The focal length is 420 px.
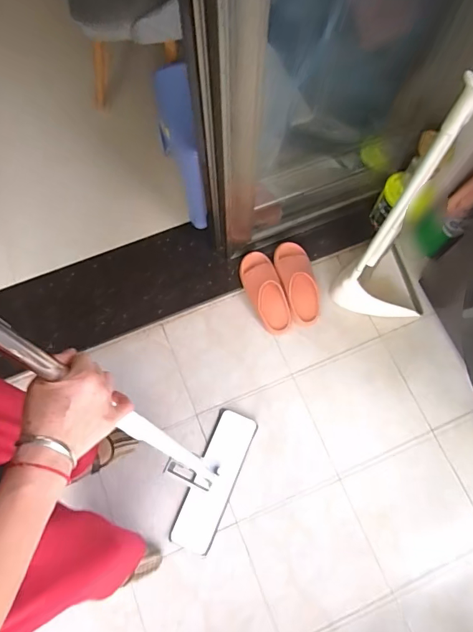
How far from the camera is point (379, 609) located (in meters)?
1.047

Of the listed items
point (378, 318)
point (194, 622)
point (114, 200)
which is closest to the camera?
point (194, 622)

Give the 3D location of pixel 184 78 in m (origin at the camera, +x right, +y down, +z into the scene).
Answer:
(-0.133, -0.610, 1.077)

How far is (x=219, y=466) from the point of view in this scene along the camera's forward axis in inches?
44.96

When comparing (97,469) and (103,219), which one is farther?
(103,219)

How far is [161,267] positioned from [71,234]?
0.319 m

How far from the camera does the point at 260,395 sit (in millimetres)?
1213

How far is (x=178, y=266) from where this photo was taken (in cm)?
131.9

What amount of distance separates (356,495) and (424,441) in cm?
24.5

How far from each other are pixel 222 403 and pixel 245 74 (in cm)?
88.9

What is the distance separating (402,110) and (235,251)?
586 millimetres

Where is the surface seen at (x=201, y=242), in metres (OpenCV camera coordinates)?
(-0.110, -0.233, 1.333)

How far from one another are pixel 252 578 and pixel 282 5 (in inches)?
58.01

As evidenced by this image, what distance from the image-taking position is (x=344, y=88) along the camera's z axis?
3.763ft

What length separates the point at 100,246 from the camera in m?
1.341

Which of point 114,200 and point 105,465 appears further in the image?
point 114,200

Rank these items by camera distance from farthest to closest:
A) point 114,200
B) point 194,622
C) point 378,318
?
point 114,200 → point 378,318 → point 194,622

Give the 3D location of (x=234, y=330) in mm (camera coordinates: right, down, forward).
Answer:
(-8, 43, 1273)

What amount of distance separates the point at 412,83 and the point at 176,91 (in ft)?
1.978

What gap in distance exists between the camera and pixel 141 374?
122.0 centimetres

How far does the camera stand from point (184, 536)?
3.573 ft

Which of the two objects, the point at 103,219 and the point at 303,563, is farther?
the point at 103,219

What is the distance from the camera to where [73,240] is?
134.9 centimetres
